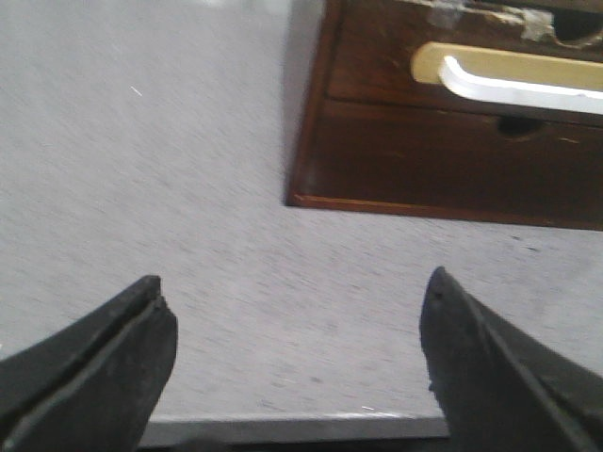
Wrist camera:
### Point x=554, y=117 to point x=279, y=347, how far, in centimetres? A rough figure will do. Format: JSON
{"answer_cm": 27}

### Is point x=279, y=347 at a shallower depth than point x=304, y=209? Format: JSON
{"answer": true}

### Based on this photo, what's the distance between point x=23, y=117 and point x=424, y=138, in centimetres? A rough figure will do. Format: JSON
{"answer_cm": 38}

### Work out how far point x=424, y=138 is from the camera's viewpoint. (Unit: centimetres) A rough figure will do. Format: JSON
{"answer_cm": 37}

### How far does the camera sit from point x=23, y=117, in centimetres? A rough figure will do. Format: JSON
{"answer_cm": 45}

